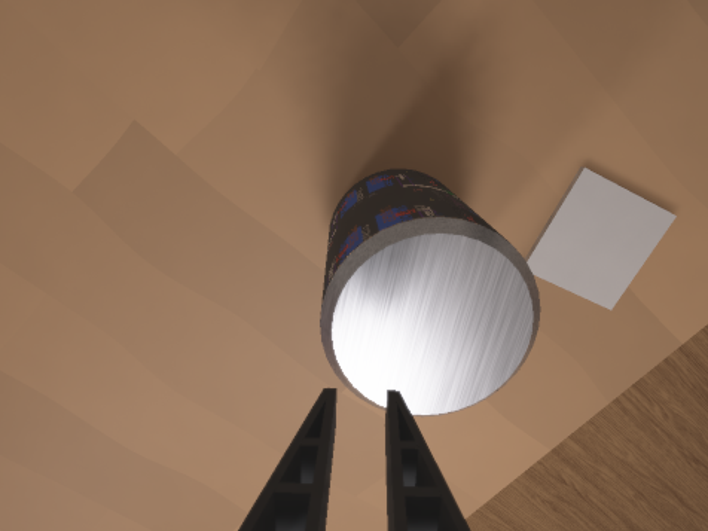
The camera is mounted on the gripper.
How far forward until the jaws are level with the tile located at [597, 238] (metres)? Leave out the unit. 0.14
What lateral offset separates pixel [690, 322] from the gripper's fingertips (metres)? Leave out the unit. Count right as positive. 0.20
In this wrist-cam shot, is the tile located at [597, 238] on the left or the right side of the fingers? right
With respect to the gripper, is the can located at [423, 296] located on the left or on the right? right
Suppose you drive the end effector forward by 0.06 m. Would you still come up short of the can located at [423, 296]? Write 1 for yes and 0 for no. 0
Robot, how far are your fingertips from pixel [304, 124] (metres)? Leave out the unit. 0.16
